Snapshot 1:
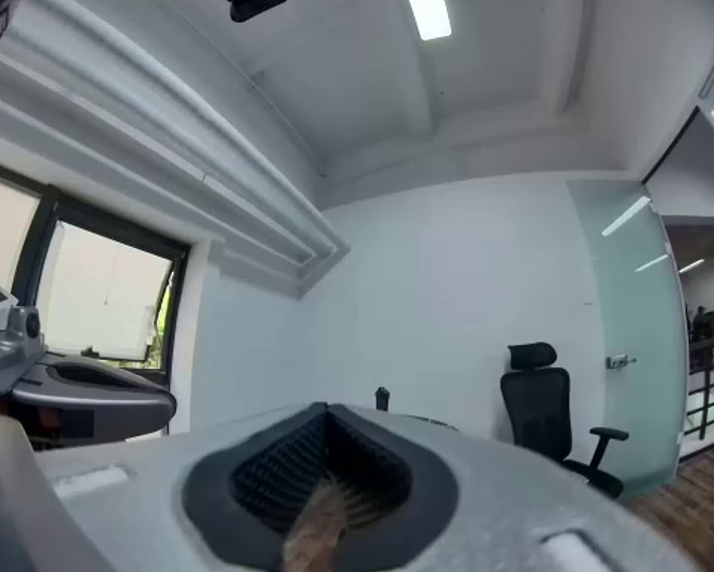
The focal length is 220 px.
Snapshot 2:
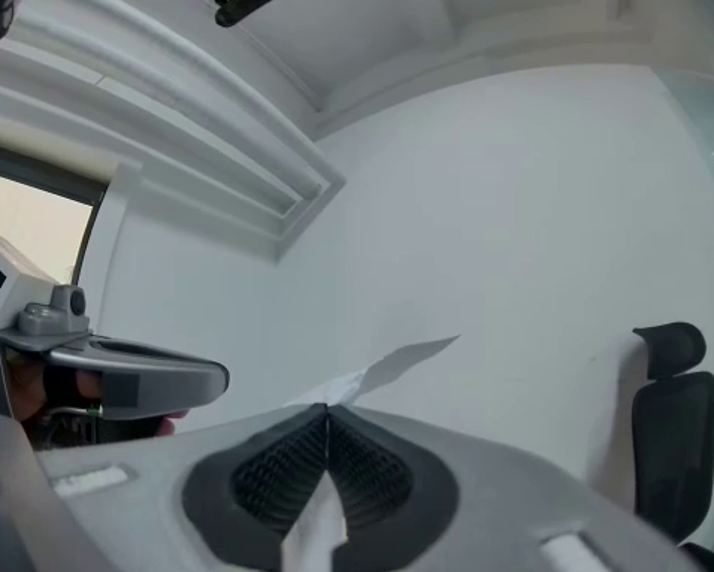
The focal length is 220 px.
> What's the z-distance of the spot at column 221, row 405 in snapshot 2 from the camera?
~1.02m.
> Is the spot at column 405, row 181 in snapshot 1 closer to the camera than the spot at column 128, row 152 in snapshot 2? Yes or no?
No.
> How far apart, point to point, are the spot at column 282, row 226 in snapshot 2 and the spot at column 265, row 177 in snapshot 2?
~0.38m.
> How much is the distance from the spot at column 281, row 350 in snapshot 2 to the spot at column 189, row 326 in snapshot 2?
~0.56m.
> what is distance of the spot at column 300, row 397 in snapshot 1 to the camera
~1.92m.
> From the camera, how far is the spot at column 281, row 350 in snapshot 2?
~1.30m.
